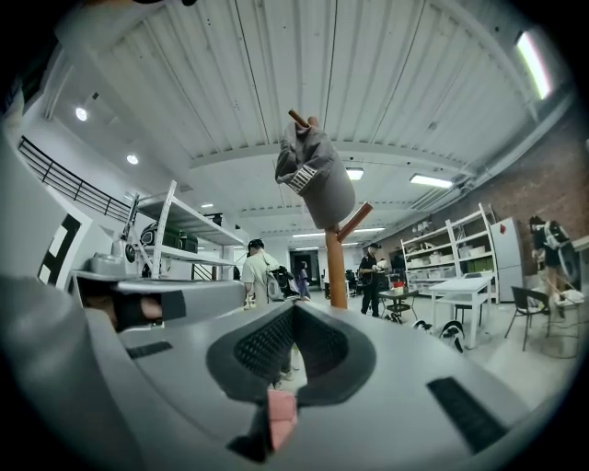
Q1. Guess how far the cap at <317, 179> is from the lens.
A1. 0.24 m

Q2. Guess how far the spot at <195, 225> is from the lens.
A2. 1.43 m

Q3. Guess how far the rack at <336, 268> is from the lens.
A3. 0.25 m

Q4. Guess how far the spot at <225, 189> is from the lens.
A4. 2.37 m

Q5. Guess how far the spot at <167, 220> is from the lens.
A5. 1.21 m

